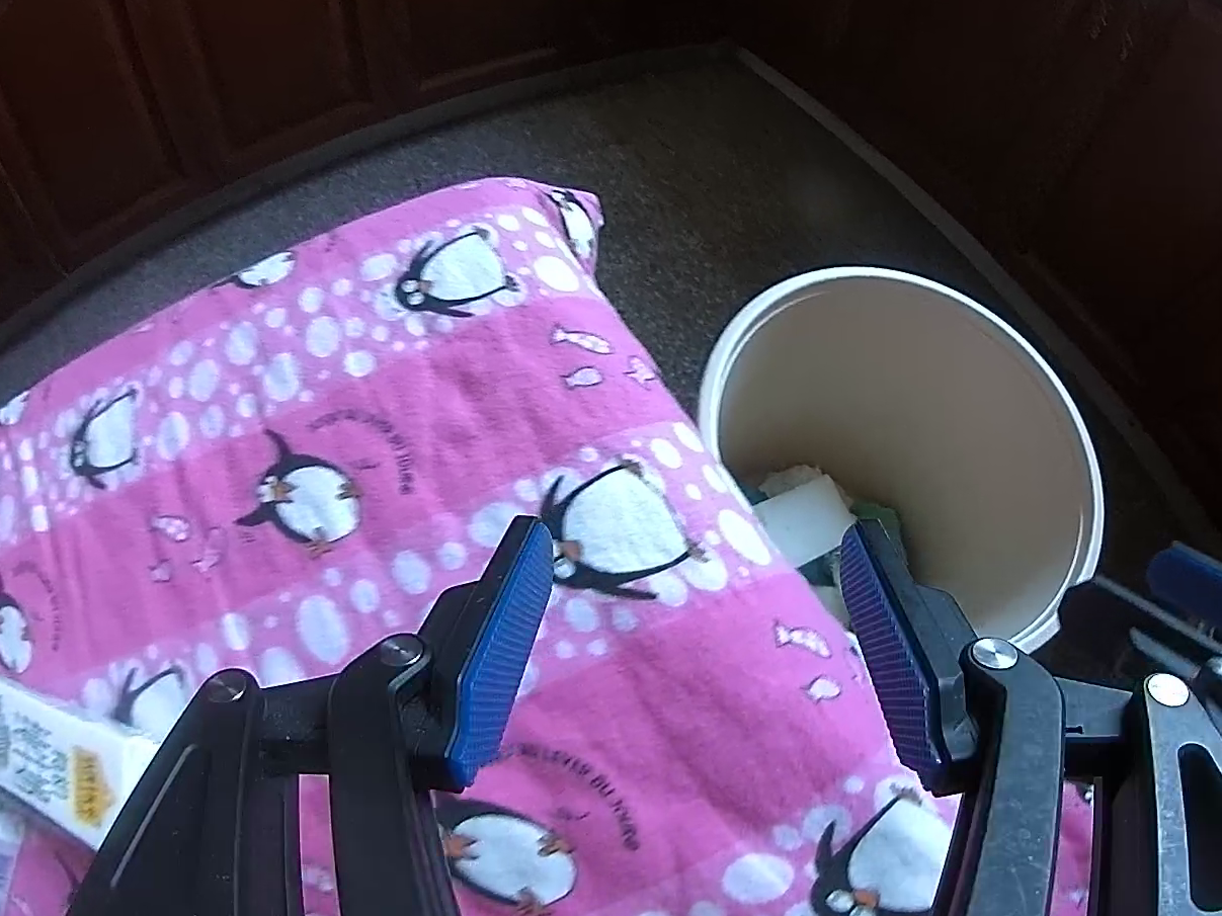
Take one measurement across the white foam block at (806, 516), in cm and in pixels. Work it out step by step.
Real span ~ 6.0 cm
Edges: (792, 490), (825, 553)
Span in the image = sqrt((825 - 792)**2 + (553 - 490)**2) = 71 px
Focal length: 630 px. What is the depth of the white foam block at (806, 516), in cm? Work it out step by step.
Distance = focal length * real span / span in the image = 630 * 6.0 / 71 = 53.2 cm
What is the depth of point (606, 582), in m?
0.193
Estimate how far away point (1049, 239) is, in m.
0.916
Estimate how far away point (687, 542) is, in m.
0.205
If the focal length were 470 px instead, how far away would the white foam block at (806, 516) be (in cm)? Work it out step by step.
Distance = focal length * real span / span in the image = 470 * 6.0 / 71 = 39.7 cm
